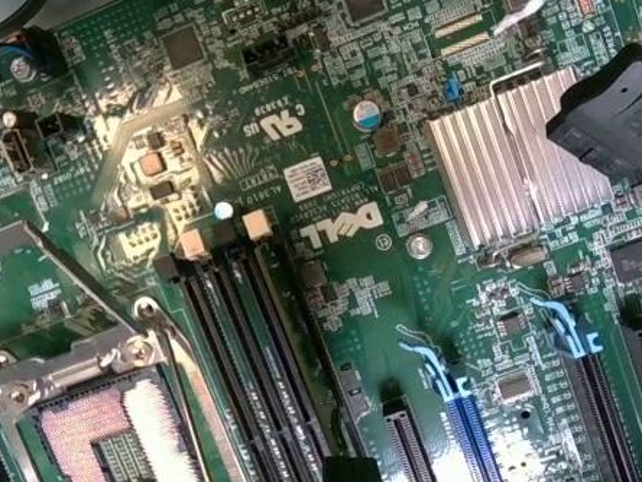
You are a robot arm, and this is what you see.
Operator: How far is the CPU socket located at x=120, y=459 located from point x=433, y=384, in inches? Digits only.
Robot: 4.4
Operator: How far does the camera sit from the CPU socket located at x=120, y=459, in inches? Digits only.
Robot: 7.7
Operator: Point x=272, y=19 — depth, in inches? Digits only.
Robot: 7.1
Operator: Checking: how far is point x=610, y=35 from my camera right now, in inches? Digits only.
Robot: 6.9
